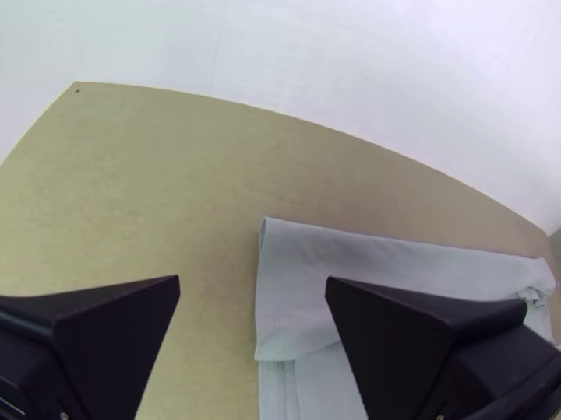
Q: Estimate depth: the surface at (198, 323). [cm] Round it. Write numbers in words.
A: Seventeen centimetres
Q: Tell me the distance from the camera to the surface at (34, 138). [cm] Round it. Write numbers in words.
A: Twenty centimetres
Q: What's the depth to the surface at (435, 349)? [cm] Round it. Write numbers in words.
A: Five centimetres
